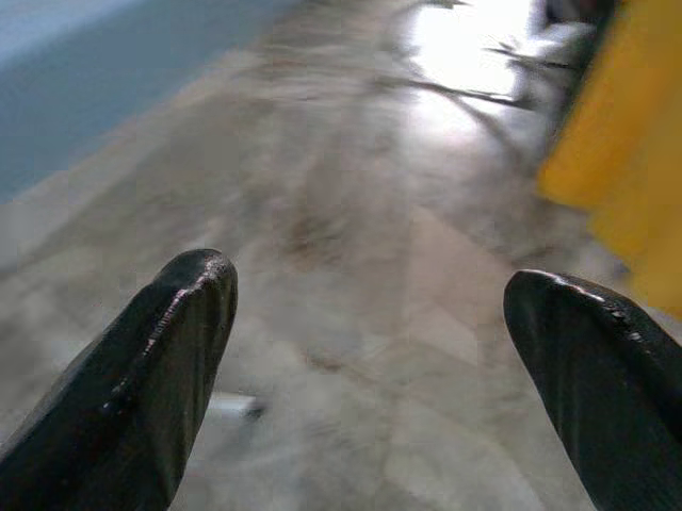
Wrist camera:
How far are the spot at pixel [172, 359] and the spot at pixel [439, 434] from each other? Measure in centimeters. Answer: About 84.3 cm apart.
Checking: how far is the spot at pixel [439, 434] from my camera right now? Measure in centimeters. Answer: 82.1 cm from the camera.
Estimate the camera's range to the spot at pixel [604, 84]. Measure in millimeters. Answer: I'd estimate 854 mm.
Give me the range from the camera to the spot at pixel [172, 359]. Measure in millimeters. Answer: It's roughly 68 mm from the lens.
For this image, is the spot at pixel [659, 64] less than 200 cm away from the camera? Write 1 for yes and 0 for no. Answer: 1
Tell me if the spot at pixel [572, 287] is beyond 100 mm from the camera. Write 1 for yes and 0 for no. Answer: 0
